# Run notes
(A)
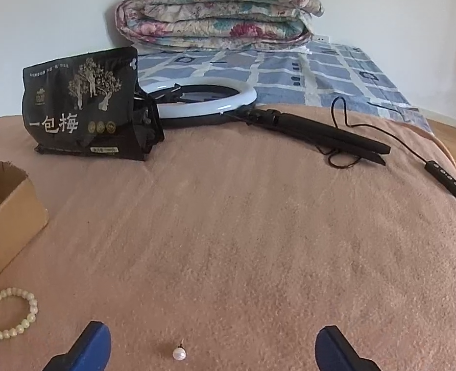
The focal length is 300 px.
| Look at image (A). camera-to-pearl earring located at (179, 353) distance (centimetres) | 17.6 |
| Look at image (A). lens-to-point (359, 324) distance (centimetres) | 19.3 |
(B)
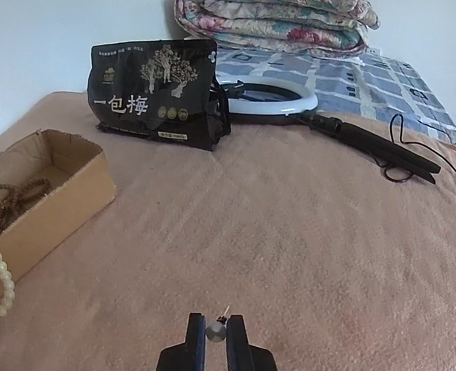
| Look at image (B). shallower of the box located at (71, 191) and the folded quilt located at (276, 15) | box |
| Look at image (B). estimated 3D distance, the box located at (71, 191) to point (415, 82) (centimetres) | 114.0 |
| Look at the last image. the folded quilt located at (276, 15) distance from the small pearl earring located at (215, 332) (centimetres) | 112.3 |
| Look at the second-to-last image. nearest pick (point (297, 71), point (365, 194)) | point (365, 194) |
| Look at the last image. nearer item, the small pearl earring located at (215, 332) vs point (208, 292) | small pearl earring located at (215, 332) |
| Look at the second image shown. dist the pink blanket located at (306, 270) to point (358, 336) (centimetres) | 7.4 |
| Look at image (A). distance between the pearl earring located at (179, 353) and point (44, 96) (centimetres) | 42.1 |
